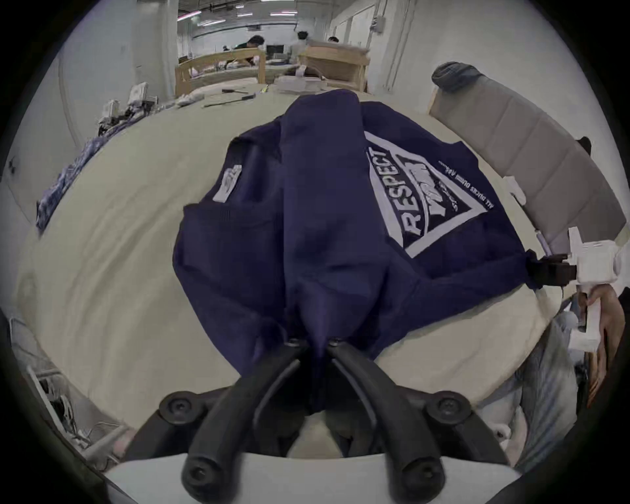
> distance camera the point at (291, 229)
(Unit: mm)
142 mm
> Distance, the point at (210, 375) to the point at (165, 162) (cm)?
30.9 cm
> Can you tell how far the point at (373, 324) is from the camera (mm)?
126 mm
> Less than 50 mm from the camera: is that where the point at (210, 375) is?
No
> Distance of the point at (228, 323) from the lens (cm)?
11.5 cm
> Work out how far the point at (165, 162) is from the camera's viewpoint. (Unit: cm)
21.5 cm
